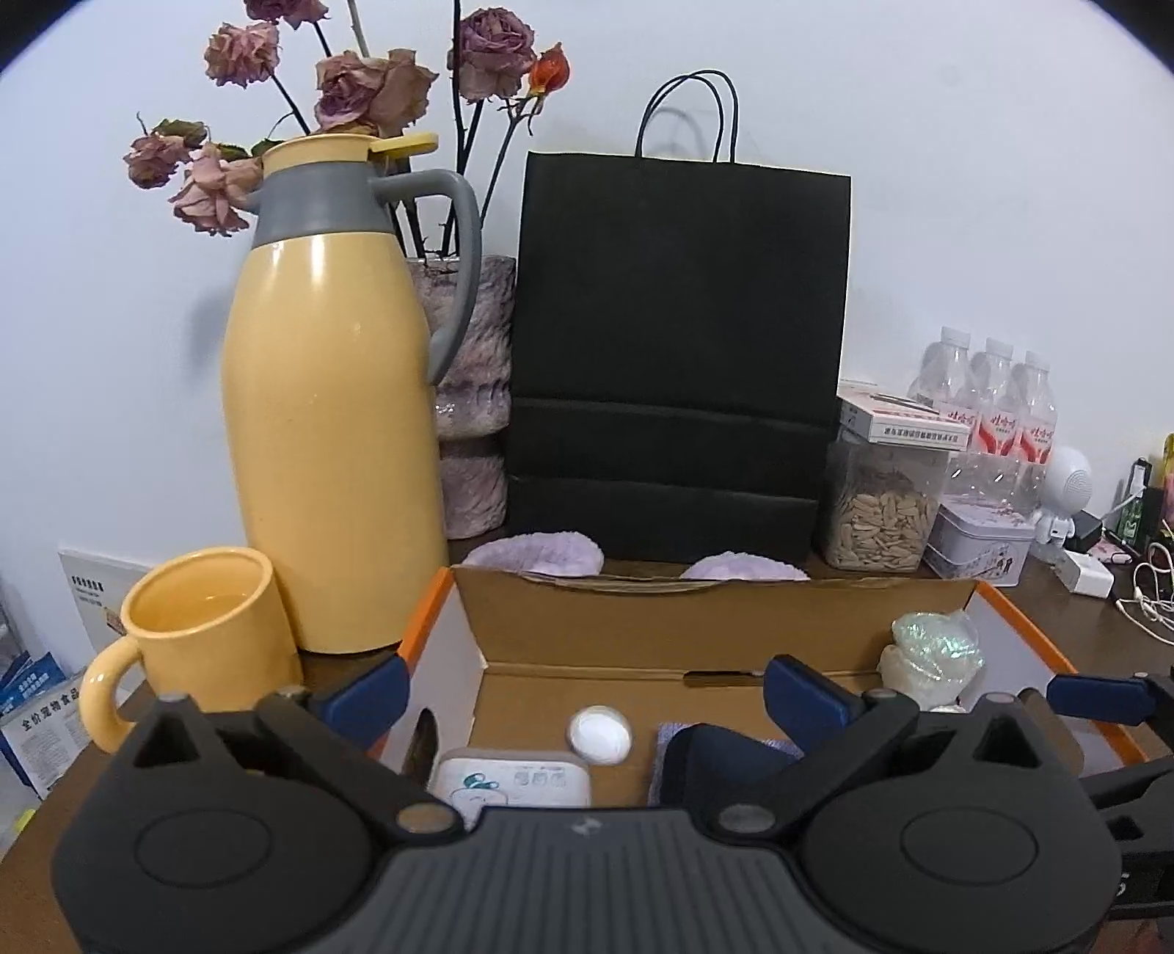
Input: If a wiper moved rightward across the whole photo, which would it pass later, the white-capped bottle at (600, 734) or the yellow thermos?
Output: the white-capped bottle
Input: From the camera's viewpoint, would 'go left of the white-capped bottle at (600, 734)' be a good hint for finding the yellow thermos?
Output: yes
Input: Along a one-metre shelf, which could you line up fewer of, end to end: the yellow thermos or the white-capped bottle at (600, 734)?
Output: the yellow thermos
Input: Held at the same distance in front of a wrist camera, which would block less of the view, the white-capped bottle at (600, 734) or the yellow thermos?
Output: the white-capped bottle
